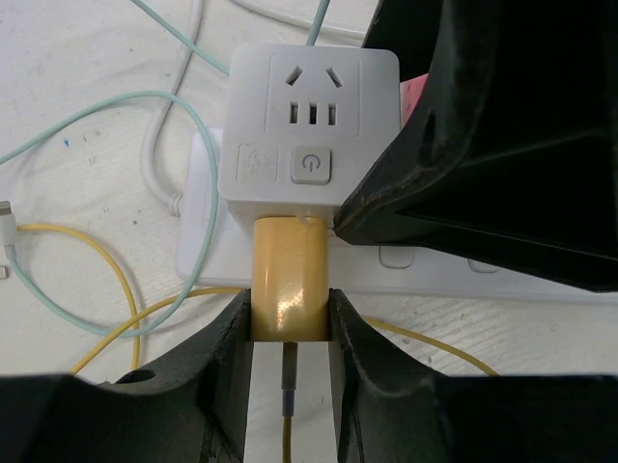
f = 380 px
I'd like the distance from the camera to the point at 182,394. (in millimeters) 70mm
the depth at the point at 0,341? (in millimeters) 195mm
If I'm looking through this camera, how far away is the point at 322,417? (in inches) 7.6in
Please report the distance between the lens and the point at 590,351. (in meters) 0.200m
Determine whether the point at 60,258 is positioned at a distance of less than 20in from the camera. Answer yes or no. yes
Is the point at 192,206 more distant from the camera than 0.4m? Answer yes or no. no
